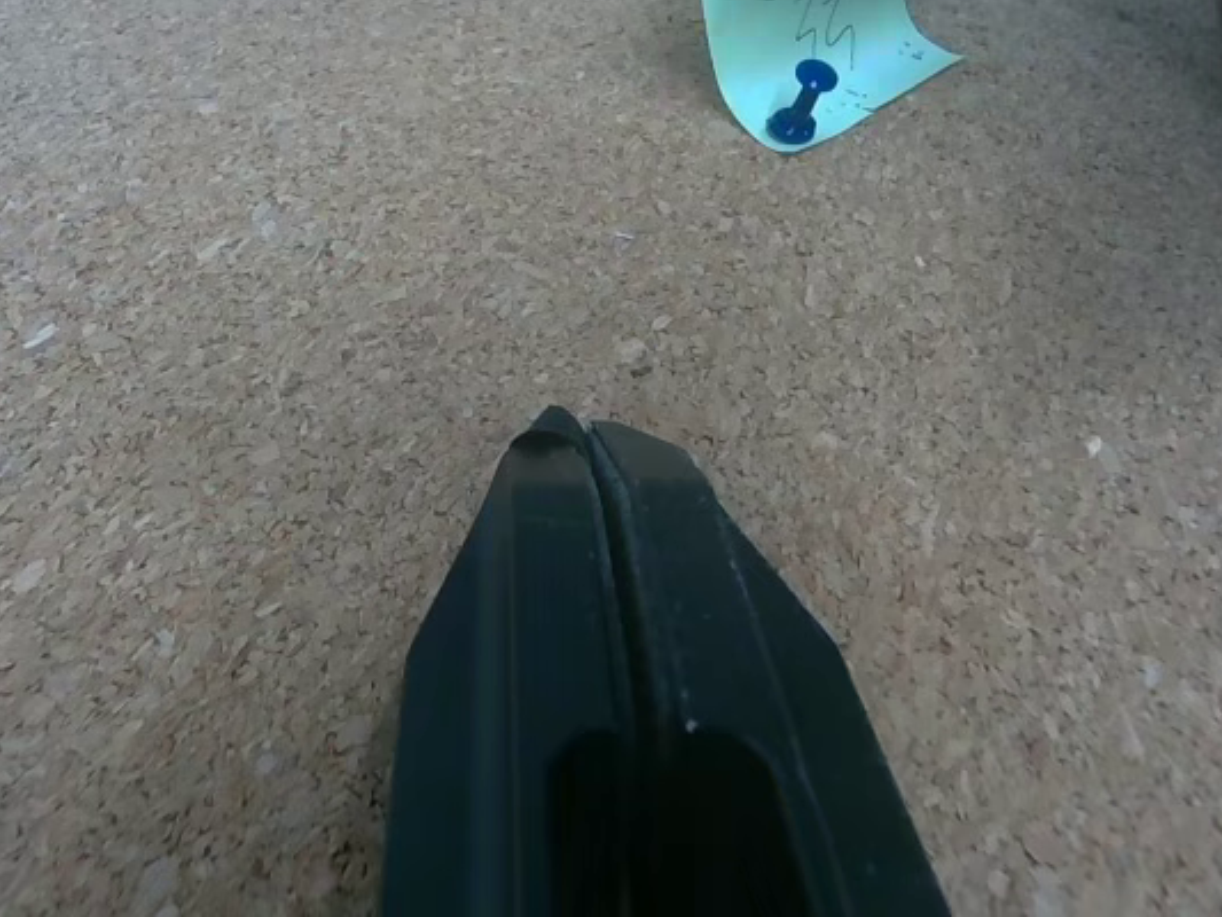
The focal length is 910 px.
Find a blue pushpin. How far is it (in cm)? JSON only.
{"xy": [794, 124], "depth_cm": 15.2}
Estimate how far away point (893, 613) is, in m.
0.098
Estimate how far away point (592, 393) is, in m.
0.116
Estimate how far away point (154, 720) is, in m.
0.088
